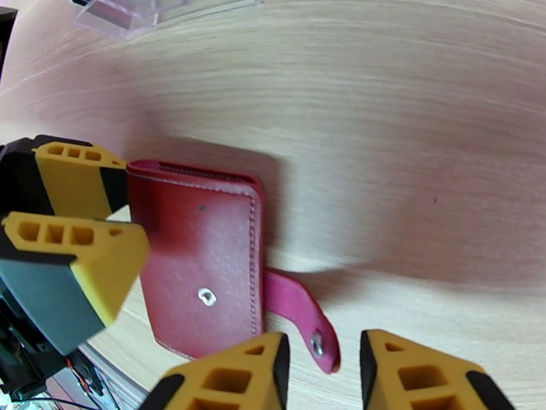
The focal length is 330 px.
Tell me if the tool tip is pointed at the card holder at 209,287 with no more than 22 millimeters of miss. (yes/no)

No

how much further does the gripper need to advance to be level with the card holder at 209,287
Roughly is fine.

Estimated 4 centimeters.

